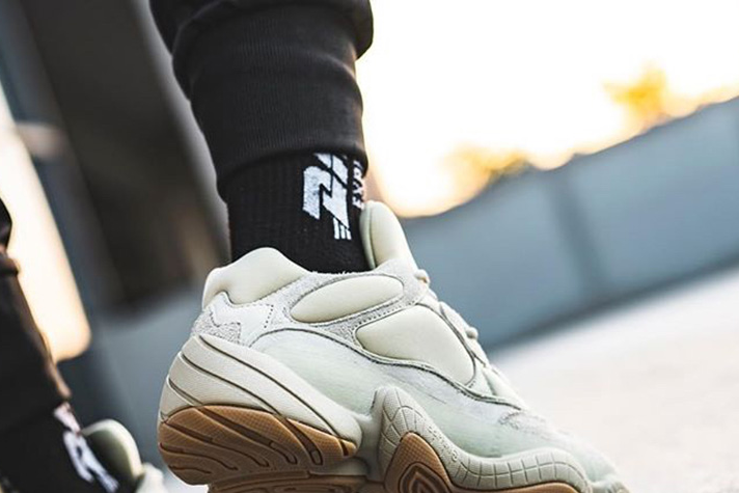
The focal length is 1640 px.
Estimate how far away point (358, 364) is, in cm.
91.4
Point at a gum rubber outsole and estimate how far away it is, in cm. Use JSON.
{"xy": [404, 491], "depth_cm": 91.7}
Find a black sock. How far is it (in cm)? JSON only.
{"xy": [51, 469], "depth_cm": 107.4}
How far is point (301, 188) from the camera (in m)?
0.933
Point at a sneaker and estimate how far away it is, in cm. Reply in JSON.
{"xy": [372, 412], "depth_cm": 90.2}
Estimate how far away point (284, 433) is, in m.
0.879
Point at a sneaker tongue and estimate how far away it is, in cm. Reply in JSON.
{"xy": [115, 448], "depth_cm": 113.3}
